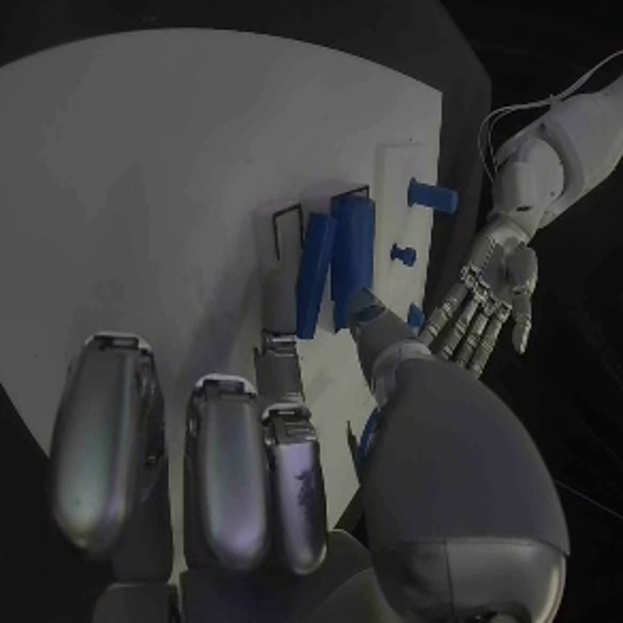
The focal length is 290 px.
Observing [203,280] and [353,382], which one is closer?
[203,280]

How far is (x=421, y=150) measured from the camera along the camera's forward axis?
0.279 meters

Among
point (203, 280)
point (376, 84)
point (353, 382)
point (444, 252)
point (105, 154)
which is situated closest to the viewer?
point (105, 154)

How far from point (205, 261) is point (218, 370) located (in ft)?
0.151

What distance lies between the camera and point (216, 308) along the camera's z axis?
0.135m

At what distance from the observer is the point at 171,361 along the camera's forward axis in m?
0.120

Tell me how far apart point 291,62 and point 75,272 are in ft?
0.420

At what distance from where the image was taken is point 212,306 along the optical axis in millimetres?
133

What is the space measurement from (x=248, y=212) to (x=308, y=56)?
0.266 feet

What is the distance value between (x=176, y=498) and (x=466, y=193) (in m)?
0.575

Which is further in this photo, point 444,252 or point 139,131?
point 444,252

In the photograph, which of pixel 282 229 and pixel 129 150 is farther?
pixel 282 229

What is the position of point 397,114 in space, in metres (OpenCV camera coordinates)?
(0.073, -0.141, 0.228)

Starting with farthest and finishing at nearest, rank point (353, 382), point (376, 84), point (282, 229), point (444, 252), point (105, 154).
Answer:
point (444, 252)
point (353, 382)
point (376, 84)
point (282, 229)
point (105, 154)

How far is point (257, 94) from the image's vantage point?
0.411 feet

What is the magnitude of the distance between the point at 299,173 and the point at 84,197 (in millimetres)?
109

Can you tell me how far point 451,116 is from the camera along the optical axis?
346 mm

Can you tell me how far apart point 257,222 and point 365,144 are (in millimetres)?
108

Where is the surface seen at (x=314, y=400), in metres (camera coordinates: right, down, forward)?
(0.002, 0.054, 0.216)

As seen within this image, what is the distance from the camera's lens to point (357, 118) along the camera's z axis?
18.7cm

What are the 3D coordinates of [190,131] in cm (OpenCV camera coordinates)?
(-4.9, -6.0, 10.6)

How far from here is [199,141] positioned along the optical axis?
0.110 metres

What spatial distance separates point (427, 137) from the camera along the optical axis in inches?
11.33
